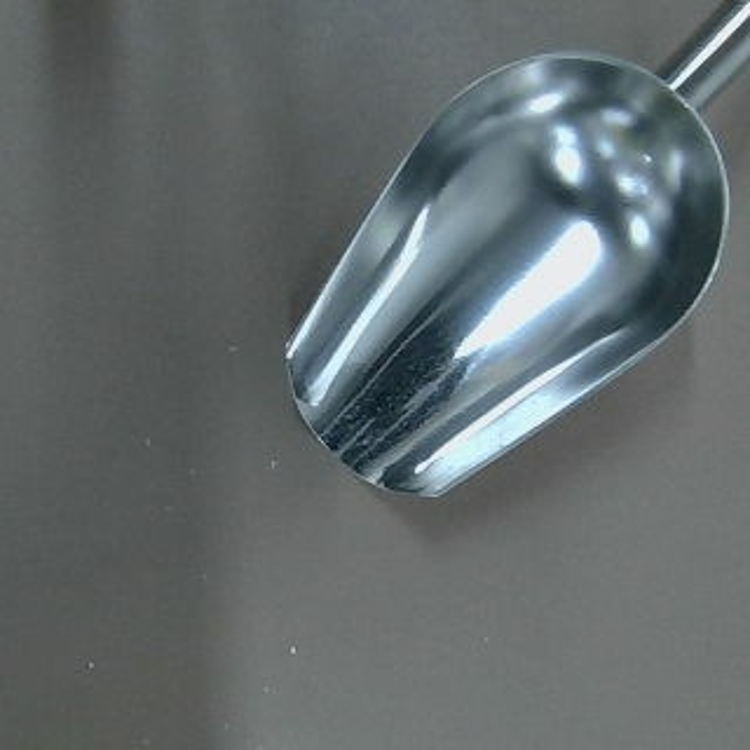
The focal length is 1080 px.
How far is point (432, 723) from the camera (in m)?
0.36
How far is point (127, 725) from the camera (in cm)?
37.3
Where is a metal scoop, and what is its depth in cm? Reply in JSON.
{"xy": [537, 242], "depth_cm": 34.4}
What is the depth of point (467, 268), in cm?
34.5
